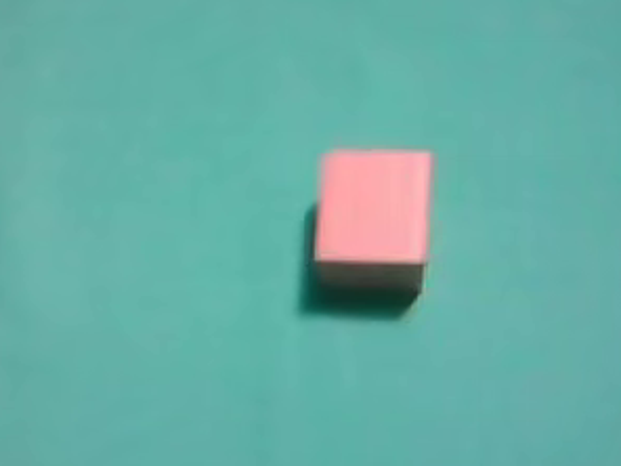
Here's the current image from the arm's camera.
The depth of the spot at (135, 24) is 0.336 m.
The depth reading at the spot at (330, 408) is 0.294 m.
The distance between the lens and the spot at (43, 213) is 0.321 m.
